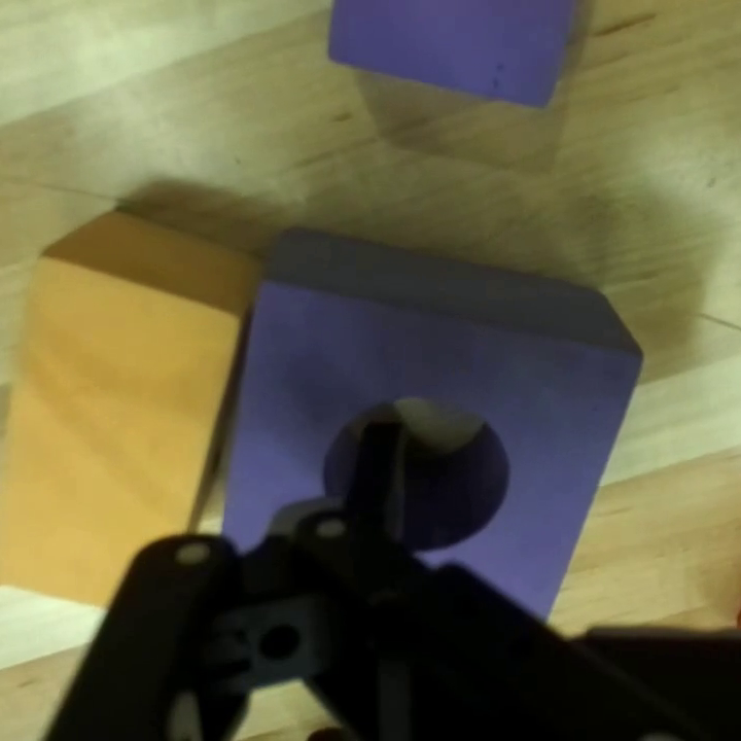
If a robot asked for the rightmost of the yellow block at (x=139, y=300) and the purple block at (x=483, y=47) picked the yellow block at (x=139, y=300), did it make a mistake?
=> yes
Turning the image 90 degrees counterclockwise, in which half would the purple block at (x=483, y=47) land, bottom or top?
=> top
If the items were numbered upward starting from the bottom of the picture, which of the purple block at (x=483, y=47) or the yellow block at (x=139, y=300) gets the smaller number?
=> the yellow block
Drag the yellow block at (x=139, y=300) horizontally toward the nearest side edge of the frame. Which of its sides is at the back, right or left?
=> right
